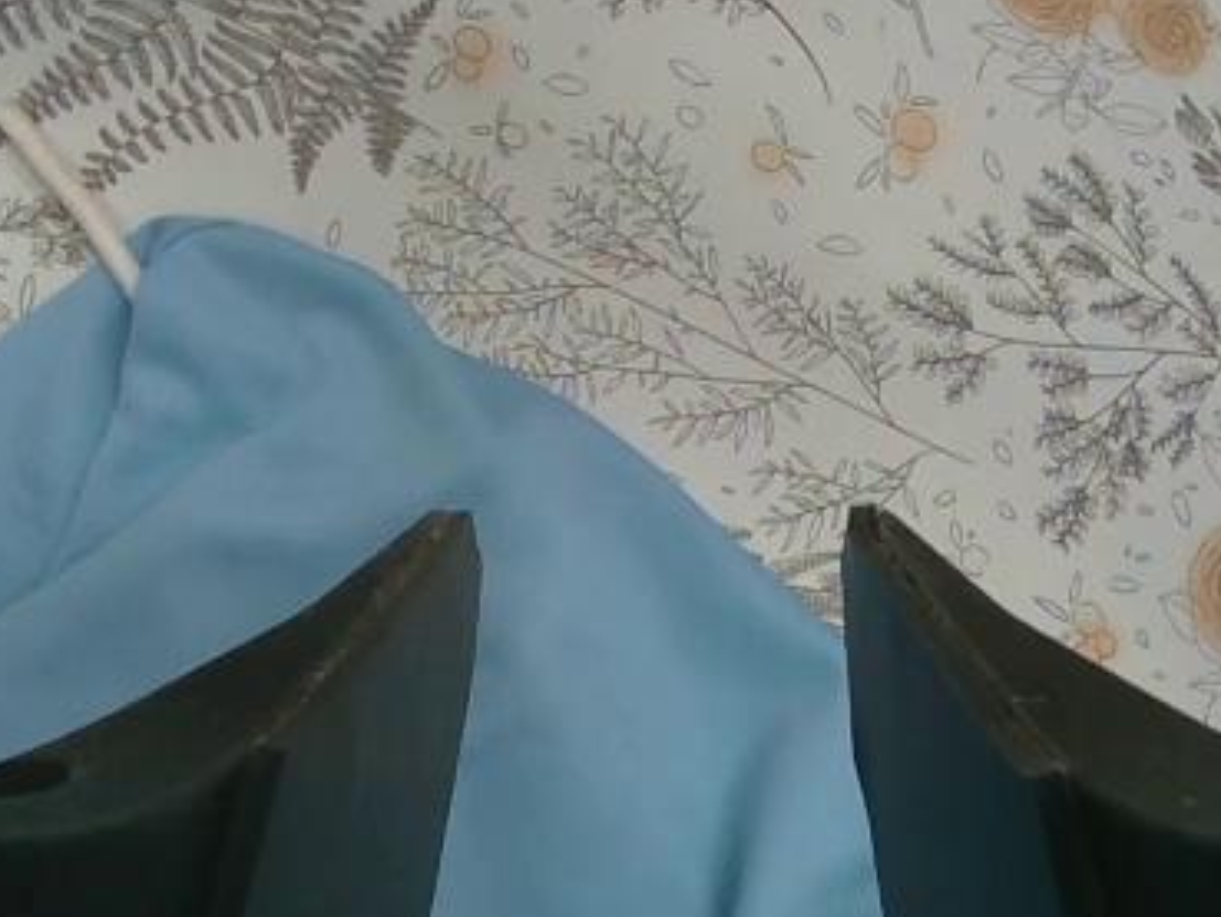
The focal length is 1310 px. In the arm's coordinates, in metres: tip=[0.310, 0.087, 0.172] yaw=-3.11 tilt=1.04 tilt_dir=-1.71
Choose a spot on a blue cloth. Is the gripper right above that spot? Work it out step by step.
Blue cloth: at (150, 475)
Spot straight below the gripper: (480, 550)
Gap right in the picture ≈ -0.071 m
Gap up in the picture ≈ 0.015 m
Picture right, in the arm's axes = (cos(yaw), sin(yaw)) = (cos(-3.11), sin(-3.11)) = (-1.000, -0.032)
Picture up, in the arm's axes = (-sin(yaw), cos(yaw)) = (0.032, -1.000)
Move = gap right × picture right + gap up × picture up = -0.071 × (-1.000, -0.032) + 0.015 × (0.032, -1.000) = (0.071, -0.013) m
New position = tip + move = (0.310, 0.087) + (0.071, -0.013) = (0.381, 0.074) m
Length of the move = √(0.071² + (-0.013)²) = 0.072 m
Lined up (within 0.02 m)? 0.072 ≥ 0.02, so no
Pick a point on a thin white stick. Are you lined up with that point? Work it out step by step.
Thin white stick: at (11, 117)
Spot straight below the gripper: (480, 550)
Gap right in the picture ≈ -0.103 m
Gap up in the picture ≈ 0.090 m
Picture right, in the arm's axes = (cos(yaw), sin(yaw)) = (cos(-3.11), sin(-3.11)) = (-1.000, -0.032)
Picture up, in the arm's axes = (-sin(yaw), cos(yaw)) = (0.032, -1.000)
Move = gap right × picture right + gap up × picture up = -0.103 × (-1.000, -0.032) + 0.090 × (0.032, -1.000) = (0.106, -0.087) m
New position = tip + move = (0.310, 0.087) + (0.106, -0.087) = (0.416, 0.000) m
Length of the move = √(0.106² + (-0.087)²) = 0.137 m
Lined up (within 0.02 m)? 0.137 ≥ 0.02, so no
